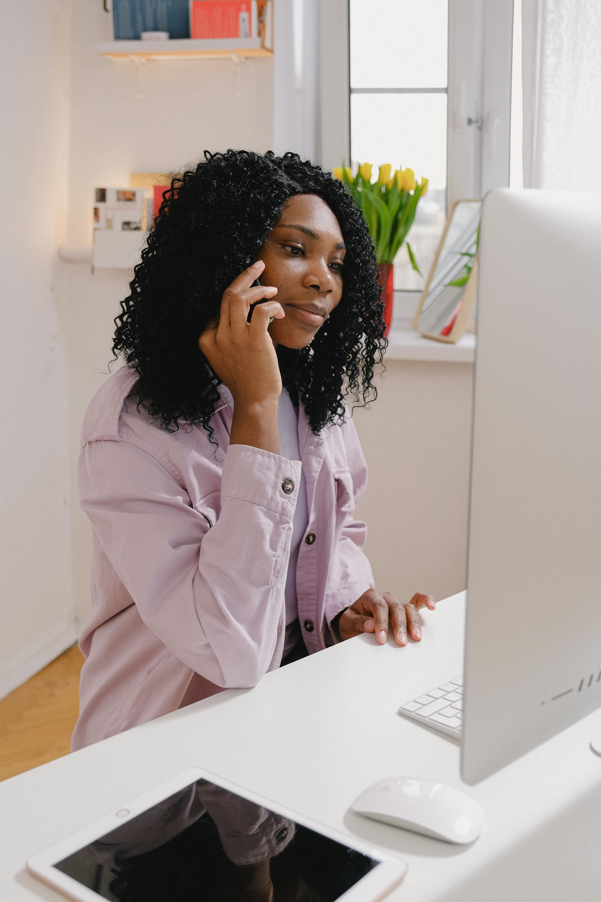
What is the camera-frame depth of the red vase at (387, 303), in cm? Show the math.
Opposite edges: (381, 263), (388, 334)
Physical size across the view ≈ 20.0 cm
Size in the image = √((388 − 381)² + (334 − 263)²) = 71 px
Focal length ≈ 850 px
Depth = focal length × physical size ÷ size in the image = 850 × 20.0 ÷ 71 = 239.4 cm
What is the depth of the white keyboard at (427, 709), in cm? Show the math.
Opposite edges: (398, 709), (462, 709)
Physical size across the view ≈ 6.7 cm
Size in the image = 462 − 398 = 64 px
Depth = focal length × physical size ÷ size in the image = 850 × 6.7 ÷ 64 = 89.0 cm
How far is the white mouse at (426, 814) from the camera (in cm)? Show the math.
Opposite edges: (359, 794), (481, 830)
Physical size across the view ≈ 10.3 cm
Size in the image = √((481 − 359)² + (830 − 794)²) = 127 px
Depth = focal length × physical size ÷ size in the image = 850 × 10.3 ÷ 127 = 68.9 cm
